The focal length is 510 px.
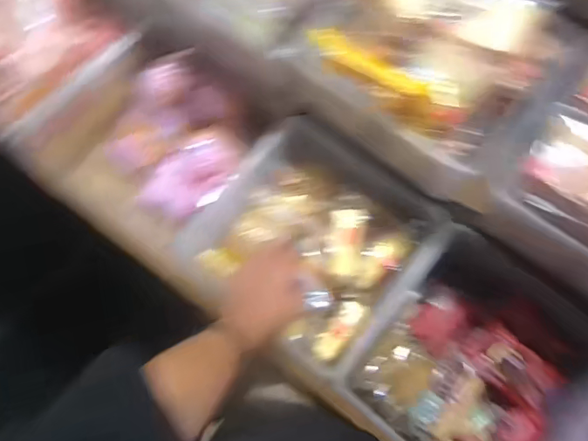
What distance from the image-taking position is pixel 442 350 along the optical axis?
0.785 m

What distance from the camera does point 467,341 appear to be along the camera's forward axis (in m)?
0.792

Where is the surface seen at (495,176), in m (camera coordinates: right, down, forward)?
(0.251, -0.054, 0.618)

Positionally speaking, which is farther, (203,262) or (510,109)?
(203,262)

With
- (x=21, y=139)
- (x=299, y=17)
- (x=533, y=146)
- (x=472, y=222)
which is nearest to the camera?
(x=533, y=146)

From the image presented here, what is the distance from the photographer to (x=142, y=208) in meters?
0.903

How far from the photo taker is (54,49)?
853 mm

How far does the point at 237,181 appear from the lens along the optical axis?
827mm

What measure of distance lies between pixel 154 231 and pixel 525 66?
64.0 cm

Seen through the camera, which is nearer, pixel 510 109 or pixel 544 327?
pixel 510 109

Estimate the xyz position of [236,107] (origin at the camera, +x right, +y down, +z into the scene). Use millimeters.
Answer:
(-95, -190, 863)

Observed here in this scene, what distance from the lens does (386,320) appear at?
741 mm

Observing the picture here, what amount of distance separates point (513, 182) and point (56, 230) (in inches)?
72.21

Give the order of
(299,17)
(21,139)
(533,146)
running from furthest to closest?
(21,139) > (299,17) > (533,146)

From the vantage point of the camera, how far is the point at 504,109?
0.673 metres

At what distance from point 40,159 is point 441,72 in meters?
0.645

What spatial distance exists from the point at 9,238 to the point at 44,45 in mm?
1315

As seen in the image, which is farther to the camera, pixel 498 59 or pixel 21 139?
pixel 21 139

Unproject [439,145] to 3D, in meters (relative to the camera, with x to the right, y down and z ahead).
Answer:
(0.184, -0.095, 0.633)

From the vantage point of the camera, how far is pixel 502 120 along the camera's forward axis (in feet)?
2.205

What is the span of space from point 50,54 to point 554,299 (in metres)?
0.885

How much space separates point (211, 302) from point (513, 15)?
0.612 meters

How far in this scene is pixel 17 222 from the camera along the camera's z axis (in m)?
1.963
